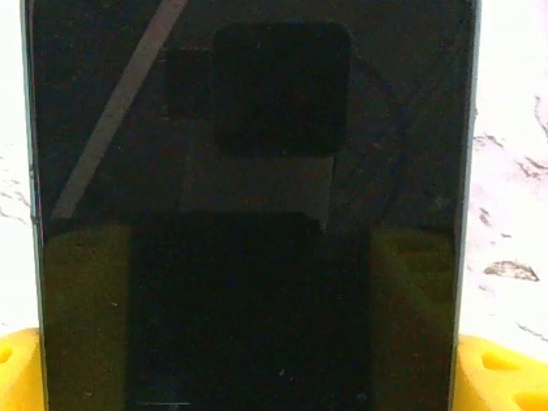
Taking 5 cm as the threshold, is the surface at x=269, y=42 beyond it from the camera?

yep

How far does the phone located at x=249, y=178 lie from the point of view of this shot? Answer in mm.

82 mm

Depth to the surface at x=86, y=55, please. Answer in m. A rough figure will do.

0.08 m

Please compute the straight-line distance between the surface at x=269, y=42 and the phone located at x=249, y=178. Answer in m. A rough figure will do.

0.02 m

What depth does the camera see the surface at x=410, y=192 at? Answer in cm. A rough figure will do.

8 cm

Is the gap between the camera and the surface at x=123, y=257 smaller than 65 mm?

nope

